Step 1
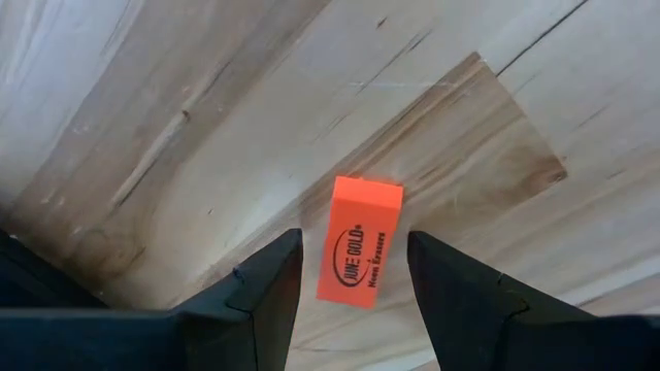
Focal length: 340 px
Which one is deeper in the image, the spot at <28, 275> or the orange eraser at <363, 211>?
spot at <28, 275>
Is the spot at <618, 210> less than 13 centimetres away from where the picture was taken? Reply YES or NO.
YES
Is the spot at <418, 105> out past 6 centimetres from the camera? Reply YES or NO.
YES
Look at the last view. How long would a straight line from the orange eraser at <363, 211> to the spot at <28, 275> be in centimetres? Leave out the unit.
15.0
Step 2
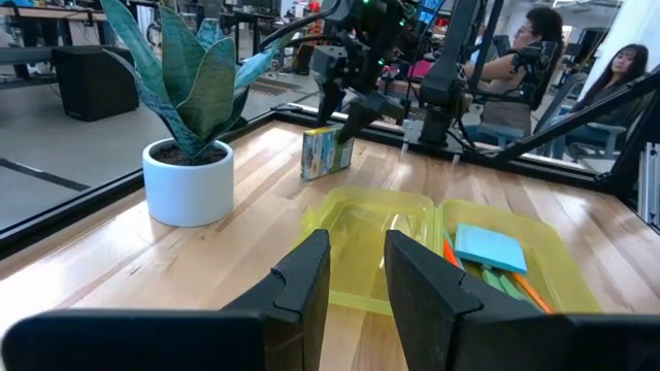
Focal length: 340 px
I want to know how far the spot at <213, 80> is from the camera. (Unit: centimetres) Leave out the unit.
29.5
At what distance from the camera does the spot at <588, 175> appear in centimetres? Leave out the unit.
64.5
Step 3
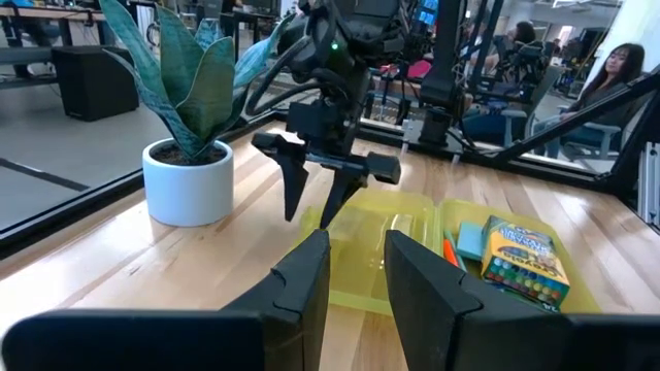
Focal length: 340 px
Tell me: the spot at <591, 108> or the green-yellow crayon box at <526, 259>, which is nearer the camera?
green-yellow crayon box at <526, 259>
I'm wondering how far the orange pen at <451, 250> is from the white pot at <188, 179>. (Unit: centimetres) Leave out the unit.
29.6
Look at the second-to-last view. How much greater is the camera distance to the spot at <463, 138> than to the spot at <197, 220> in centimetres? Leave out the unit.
34.5
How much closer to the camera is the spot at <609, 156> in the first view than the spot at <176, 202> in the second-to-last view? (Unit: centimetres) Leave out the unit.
26.1
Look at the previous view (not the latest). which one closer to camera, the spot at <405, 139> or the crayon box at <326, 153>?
crayon box at <326, 153>
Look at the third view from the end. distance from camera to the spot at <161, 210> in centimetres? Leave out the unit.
12.9
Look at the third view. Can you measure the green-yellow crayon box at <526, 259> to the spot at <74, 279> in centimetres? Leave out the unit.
40.4
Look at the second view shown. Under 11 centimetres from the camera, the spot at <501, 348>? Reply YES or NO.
YES
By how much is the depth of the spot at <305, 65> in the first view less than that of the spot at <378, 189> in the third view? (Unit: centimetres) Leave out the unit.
37.6
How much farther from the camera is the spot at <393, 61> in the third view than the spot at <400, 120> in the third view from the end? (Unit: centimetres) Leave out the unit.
25.6
